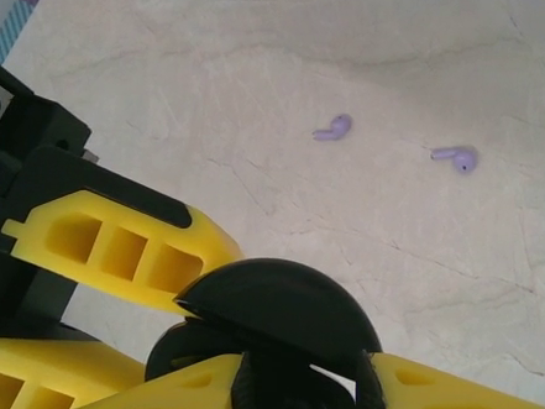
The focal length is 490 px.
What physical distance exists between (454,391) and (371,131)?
33.6cm

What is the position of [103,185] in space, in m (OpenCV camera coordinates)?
(-0.038, -0.004, 0.111)

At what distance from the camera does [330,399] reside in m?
0.104

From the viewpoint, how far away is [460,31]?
0.373 meters

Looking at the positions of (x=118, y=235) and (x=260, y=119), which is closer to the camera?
(x=118, y=235)

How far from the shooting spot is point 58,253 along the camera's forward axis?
0.108 metres

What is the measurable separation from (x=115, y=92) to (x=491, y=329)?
0.424 m

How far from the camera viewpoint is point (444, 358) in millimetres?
340

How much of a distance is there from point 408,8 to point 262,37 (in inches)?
5.32

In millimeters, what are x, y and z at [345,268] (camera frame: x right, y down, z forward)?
(58, 50, 381)

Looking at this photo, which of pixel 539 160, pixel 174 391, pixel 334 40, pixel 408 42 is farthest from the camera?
pixel 334 40

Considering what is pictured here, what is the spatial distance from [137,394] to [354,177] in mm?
332

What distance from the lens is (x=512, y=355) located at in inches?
12.67

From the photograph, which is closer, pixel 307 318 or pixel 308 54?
pixel 307 318

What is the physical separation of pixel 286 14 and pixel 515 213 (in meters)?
0.266

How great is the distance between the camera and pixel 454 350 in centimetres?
33.8

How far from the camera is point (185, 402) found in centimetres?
7.2

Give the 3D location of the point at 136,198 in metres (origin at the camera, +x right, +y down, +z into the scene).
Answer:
(-0.031, -0.001, 0.112)

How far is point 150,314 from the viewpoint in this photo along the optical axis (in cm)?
45.3

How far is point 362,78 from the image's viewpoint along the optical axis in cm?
40.2

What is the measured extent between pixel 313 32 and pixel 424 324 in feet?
0.868

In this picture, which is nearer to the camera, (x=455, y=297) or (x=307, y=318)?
(x=307, y=318)

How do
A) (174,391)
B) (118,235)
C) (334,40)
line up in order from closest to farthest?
(174,391) → (118,235) → (334,40)
